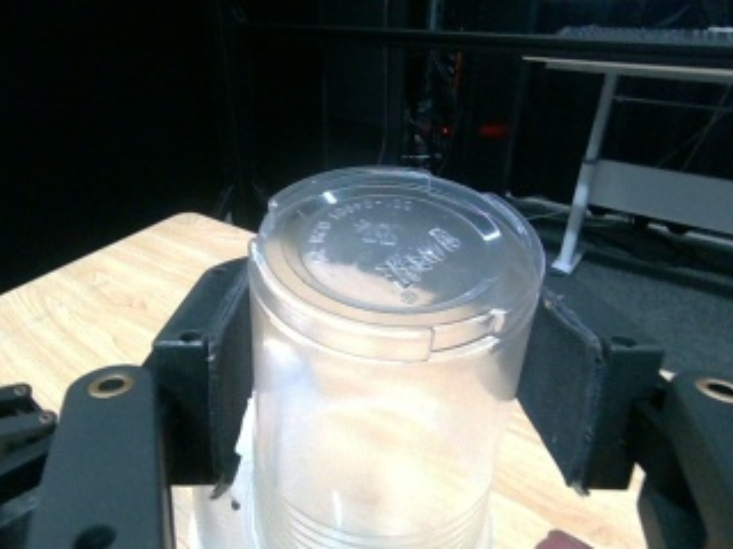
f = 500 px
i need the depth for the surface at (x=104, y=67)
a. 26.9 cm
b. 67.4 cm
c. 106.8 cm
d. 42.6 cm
c

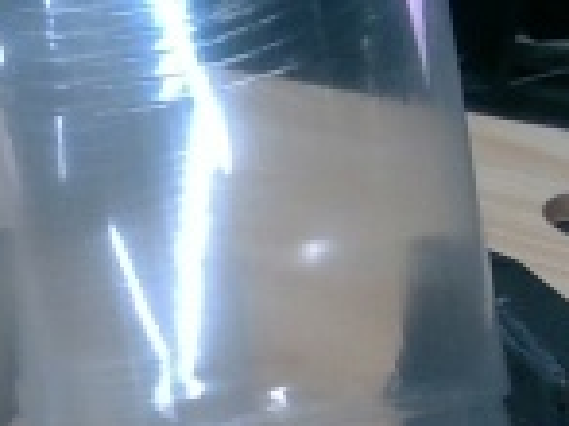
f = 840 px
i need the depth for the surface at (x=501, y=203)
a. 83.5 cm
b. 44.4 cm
b

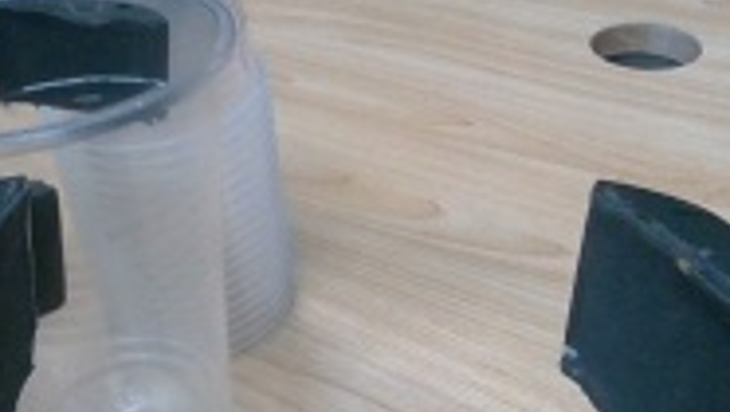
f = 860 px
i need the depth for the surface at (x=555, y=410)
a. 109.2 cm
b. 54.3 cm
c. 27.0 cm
c

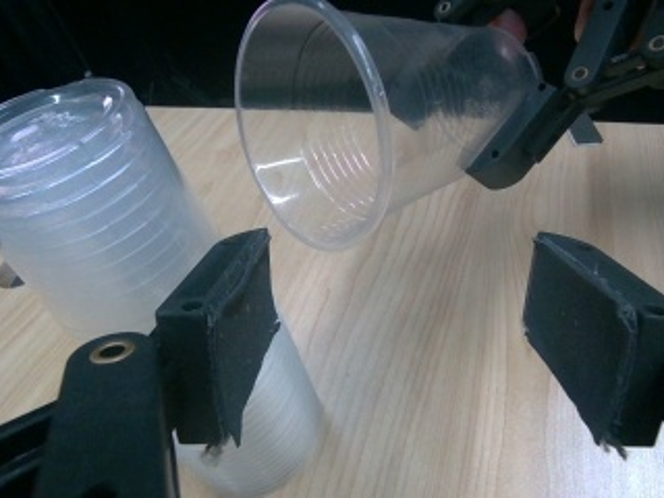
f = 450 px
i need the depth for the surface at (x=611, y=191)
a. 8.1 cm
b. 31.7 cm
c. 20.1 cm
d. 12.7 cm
b

